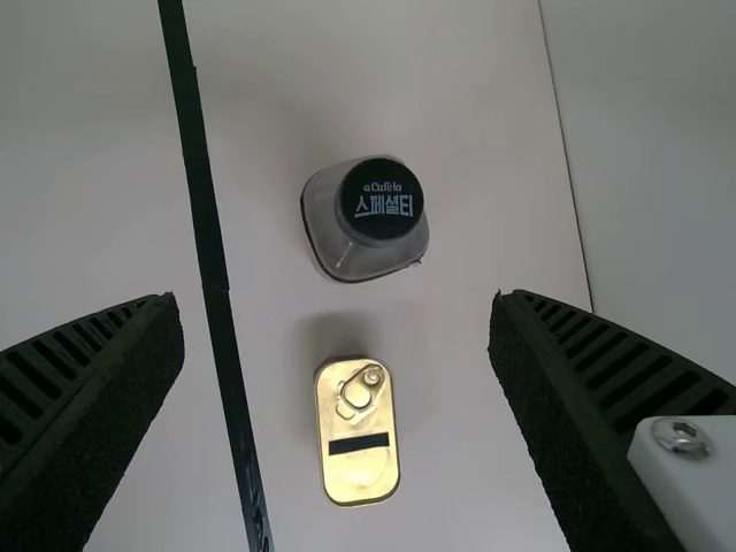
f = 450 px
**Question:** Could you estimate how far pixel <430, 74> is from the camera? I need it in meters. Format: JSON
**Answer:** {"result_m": 0.382}

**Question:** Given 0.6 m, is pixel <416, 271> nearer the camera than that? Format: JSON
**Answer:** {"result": true}

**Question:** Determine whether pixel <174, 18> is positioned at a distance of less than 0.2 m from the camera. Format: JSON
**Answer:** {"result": false}

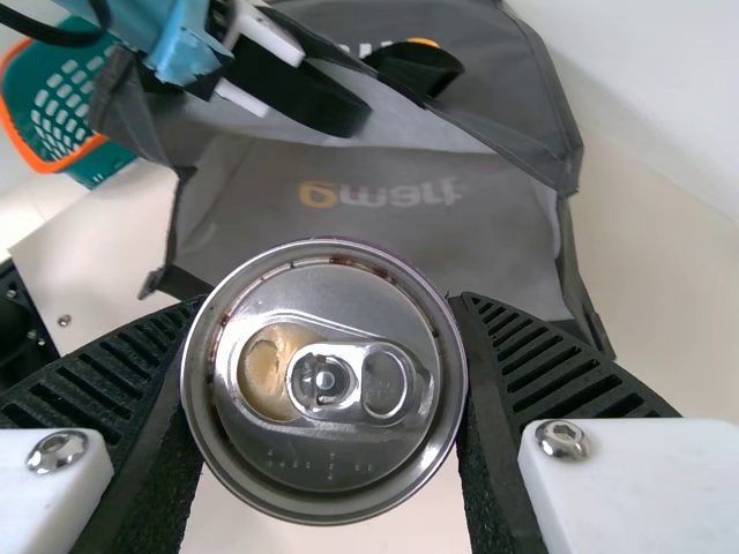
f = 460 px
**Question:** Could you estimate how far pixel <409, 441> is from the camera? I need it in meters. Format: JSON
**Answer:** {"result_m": 0.085}

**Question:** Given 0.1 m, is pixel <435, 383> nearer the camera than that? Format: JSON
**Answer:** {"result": true}

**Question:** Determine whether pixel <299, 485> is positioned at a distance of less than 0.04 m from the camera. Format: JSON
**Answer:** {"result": false}

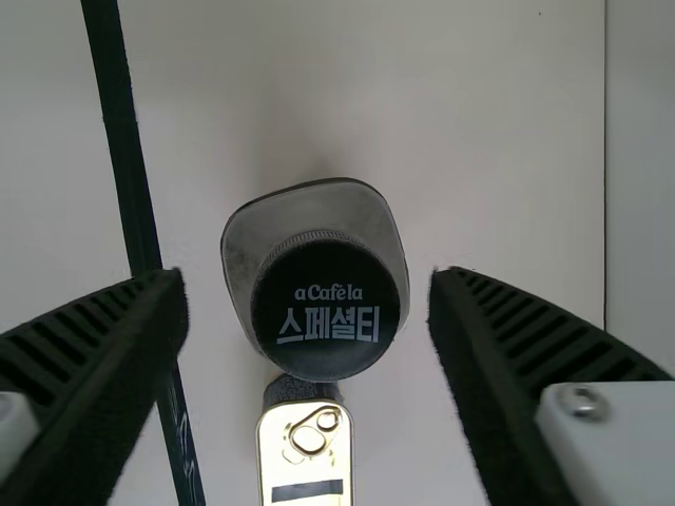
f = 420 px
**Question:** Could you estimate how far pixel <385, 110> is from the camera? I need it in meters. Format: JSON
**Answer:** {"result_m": 0.261}

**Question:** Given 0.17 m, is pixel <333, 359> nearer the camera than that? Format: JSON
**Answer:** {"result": true}

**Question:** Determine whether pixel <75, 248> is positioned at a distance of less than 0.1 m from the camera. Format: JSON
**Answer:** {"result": false}

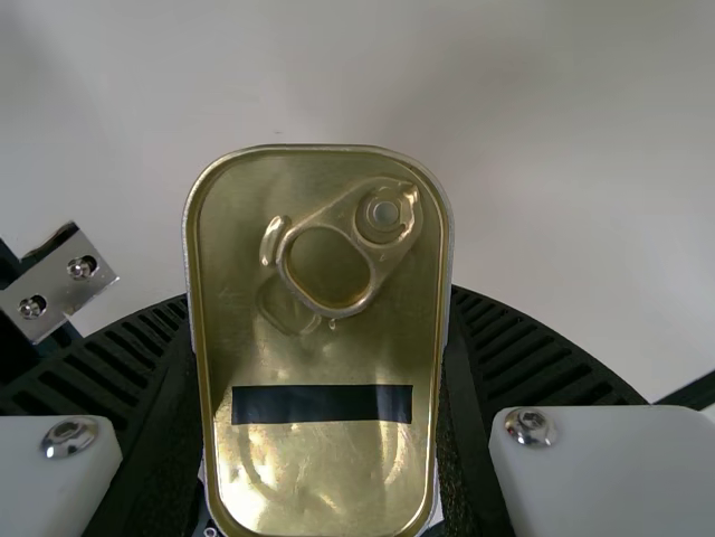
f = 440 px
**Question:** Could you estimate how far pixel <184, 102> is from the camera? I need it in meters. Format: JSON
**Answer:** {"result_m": 0.208}

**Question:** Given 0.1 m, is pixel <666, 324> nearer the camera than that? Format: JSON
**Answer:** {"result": false}

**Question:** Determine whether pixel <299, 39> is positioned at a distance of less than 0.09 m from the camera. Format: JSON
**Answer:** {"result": false}

